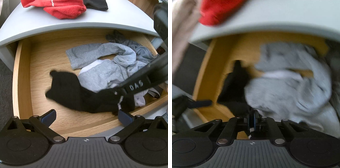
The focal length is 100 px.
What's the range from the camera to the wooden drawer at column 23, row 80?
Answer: About 19.1 centimetres
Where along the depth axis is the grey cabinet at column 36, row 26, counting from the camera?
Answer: About 13.8 centimetres
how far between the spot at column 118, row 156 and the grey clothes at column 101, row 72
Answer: About 19.9 centimetres
